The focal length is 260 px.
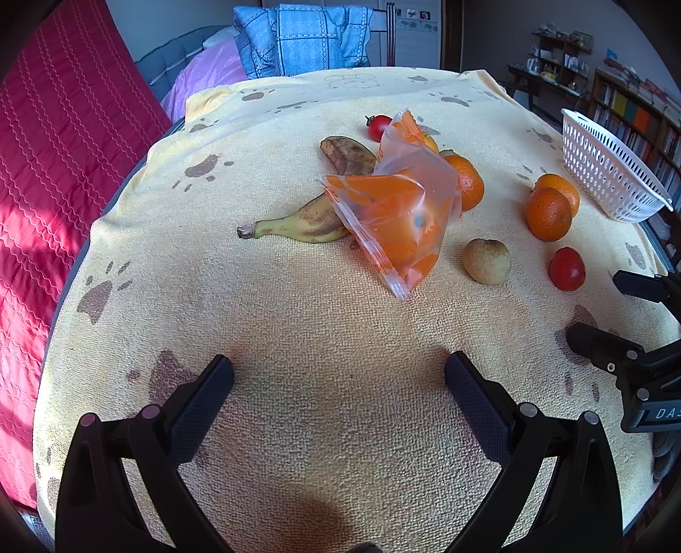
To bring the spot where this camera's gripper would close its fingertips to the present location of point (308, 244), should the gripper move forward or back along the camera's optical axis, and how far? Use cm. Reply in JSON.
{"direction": "forward", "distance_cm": 2.3}

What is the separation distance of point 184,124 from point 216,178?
318 millimetres

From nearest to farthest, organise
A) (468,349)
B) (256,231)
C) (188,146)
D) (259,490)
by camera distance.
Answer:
(259,490) → (468,349) → (256,231) → (188,146)

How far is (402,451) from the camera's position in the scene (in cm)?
8.6

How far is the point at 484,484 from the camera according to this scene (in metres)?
0.071

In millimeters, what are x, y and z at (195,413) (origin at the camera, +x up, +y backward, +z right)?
(-45, -71, -48)

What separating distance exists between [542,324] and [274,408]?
142mm

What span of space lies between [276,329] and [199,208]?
0.134 meters

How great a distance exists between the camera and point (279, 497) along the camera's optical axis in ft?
0.249

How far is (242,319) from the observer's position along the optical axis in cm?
12.6

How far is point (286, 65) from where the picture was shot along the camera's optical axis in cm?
48.8

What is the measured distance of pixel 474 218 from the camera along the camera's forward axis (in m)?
0.161

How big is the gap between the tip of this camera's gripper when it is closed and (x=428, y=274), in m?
0.063

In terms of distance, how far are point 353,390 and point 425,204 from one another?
0.084m

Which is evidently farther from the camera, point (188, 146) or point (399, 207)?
point (188, 146)

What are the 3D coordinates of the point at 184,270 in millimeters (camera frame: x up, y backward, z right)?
(7, -149, -99)

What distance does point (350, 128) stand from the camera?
0.795ft

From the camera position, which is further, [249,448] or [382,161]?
[382,161]

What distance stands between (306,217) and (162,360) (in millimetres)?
114

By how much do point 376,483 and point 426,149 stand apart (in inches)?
6.18

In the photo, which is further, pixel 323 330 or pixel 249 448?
pixel 323 330

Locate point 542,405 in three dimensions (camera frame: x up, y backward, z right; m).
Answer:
(-0.059, -0.085, 0.097)

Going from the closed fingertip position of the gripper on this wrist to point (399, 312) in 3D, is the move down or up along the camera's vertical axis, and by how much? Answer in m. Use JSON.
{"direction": "up", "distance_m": 0.019}

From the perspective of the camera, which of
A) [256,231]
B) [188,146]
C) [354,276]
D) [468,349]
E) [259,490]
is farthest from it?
[188,146]

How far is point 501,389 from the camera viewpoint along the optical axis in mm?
71

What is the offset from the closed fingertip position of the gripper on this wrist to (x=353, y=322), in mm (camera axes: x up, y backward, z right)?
(15, 9, 8)

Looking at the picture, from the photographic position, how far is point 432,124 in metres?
0.251
